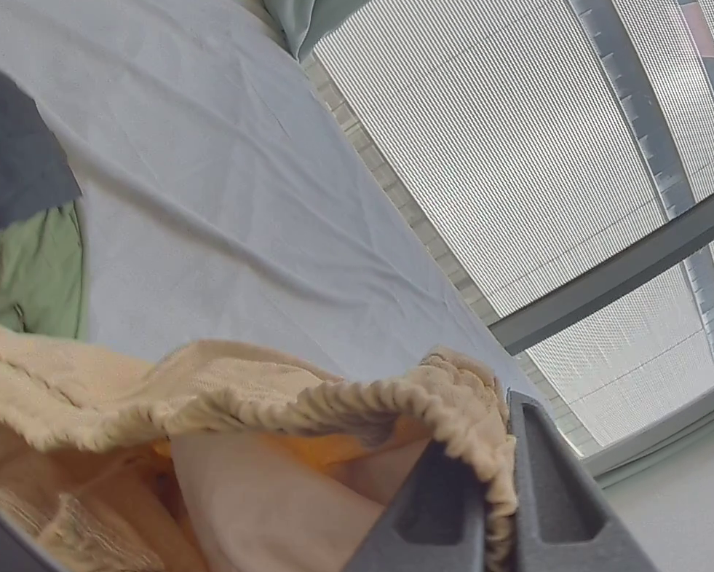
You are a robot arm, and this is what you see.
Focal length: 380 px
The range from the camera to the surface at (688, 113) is 0.877 meters.
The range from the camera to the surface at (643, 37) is 0.787 meters.
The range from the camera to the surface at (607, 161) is 1.047 meters.
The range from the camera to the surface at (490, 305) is 1.452 meters.
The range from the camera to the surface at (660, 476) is 1.430 meters.
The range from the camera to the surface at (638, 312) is 1.247 meters.
